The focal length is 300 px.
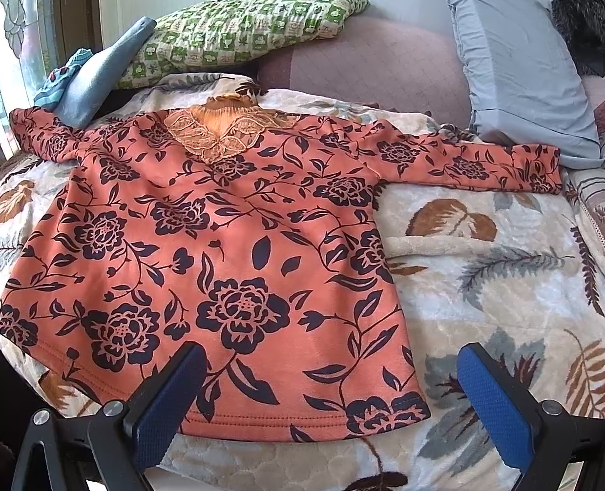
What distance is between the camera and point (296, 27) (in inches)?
21.31

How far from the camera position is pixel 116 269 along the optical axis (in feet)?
0.879

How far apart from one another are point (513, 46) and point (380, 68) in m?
0.339

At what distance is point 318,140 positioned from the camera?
44.8cm

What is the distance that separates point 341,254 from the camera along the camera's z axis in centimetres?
28.2

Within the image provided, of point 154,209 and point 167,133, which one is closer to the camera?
point 154,209

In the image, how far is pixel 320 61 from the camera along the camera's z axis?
2.057 ft

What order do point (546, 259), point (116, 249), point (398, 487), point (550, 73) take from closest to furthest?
1. point (398, 487)
2. point (116, 249)
3. point (546, 259)
4. point (550, 73)

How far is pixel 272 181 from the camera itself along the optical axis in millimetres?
387

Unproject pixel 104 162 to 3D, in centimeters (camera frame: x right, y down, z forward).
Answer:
(-29.2, -12.3, 36.3)

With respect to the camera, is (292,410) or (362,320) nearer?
(292,410)

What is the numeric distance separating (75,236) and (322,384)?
0.309m

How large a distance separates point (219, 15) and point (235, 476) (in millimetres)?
828

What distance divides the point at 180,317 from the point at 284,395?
0.112 m

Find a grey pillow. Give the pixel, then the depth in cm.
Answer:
[525, 68], 44.7 cm

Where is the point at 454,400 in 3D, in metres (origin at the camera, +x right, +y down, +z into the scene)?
(0.129, 0.135, 0.212)

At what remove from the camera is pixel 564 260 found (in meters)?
0.330

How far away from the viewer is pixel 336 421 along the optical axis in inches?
7.68
